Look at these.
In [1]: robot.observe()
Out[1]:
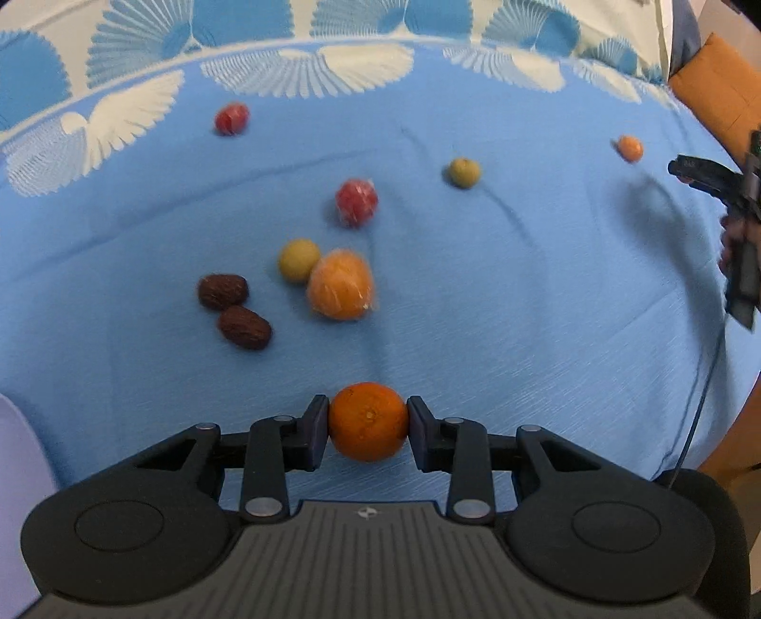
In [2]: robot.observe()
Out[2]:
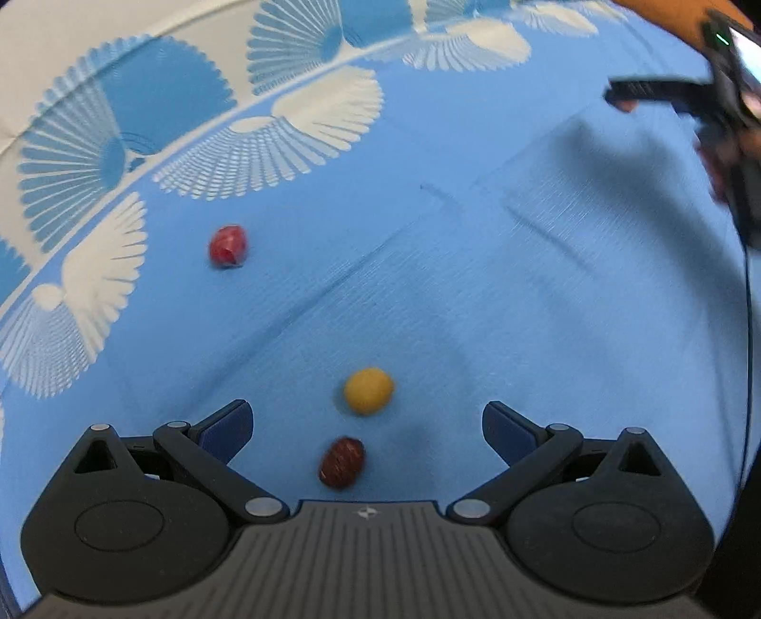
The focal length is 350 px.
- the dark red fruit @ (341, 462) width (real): 2.2 cm
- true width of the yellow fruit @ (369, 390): 2.8 cm
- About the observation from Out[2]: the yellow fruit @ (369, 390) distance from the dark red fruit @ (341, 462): 4.1 cm
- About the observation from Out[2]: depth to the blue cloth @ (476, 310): 21.4 cm
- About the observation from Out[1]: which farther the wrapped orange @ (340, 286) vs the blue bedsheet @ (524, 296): the blue bedsheet
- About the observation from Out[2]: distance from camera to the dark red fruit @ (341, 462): 17.5 cm
